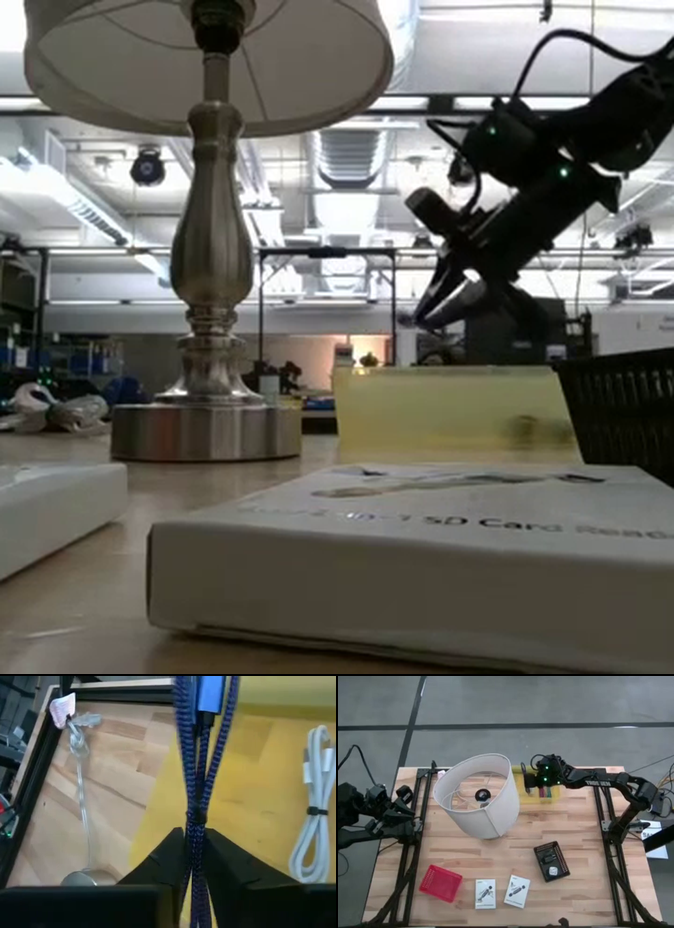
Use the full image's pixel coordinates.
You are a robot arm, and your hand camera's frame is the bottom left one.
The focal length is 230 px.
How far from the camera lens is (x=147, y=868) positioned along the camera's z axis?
6.7cm

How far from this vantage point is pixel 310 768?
0.551 ft

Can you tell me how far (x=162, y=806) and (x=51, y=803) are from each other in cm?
30.2

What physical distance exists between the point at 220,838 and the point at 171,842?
0.066 ft

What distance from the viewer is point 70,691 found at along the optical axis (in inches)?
19.01

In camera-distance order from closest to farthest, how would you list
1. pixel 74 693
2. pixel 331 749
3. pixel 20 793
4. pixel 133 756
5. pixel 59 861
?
pixel 331 749
pixel 133 756
pixel 59 861
pixel 74 693
pixel 20 793

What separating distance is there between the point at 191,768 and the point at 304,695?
0.156m

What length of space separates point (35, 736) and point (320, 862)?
66.8cm

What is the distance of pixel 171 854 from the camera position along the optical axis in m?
0.076

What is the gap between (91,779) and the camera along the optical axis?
39.4 cm

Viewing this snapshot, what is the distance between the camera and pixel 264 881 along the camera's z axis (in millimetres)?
59

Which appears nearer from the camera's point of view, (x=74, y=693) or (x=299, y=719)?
(x=299, y=719)

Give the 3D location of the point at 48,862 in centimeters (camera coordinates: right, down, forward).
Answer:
(-22.2, 11.2, 42.7)

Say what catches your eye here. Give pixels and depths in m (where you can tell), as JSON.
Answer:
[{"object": "blue braided cable", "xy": [193, 767]}, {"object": "coiled white cable", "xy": [313, 802]}, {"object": "yellow bin floor", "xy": [259, 781], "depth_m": 0.206}]

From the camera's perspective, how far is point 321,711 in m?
0.180

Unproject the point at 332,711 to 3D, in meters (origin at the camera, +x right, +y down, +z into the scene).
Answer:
(0.131, -0.072, 0.174)

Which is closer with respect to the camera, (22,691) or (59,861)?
(59,861)

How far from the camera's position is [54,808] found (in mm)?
459
